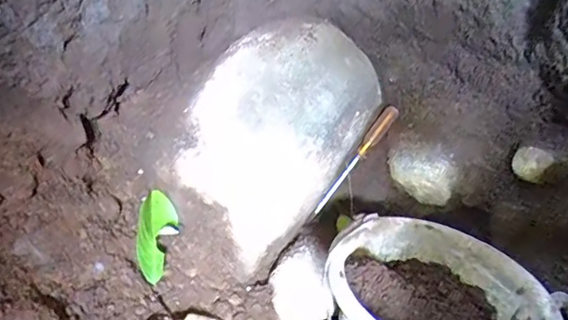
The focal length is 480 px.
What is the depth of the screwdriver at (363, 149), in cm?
70.2
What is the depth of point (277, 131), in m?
0.624
